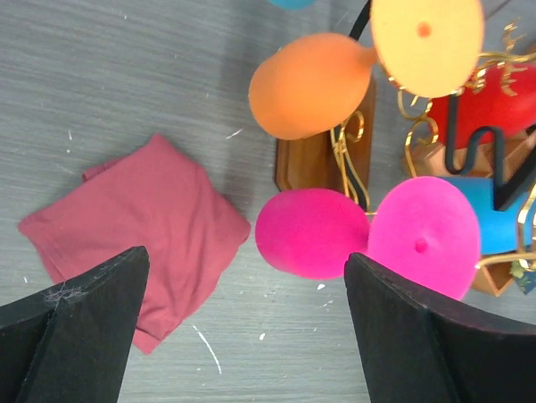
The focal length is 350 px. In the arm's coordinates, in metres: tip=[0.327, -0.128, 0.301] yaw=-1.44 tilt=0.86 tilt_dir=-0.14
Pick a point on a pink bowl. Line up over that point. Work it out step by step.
Pink bowl: pixel (309, 230)
Where the gripper would land: (178, 217)
Error right in the picture ≈ 0.078 m
Error up in the picture ≈ 0.000 m
Picture right, in the arm's axes = (cos(yaw), sin(yaw)) = (cos(-1.44), sin(-1.44)) = (0.130, -0.991)
Picture up, in the arm's axes = (-sin(yaw), cos(yaw)) = (0.991, 0.130)
Move = error right × picture right + error up × picture up = 0.078 × (0.130, -0.991) + 0.000 × (0.991, 0.130) = (0.010, -0.077) m
New position = tip + move = (0.327, -0.128) + (0.010, -0.077) = (0.337, -0.205) m
Distance to move = √(0.010² + (-0.077)²) = 0.078 m
Lined up already (within 0.02 m)? 0.078 ≥ 0.02, so no
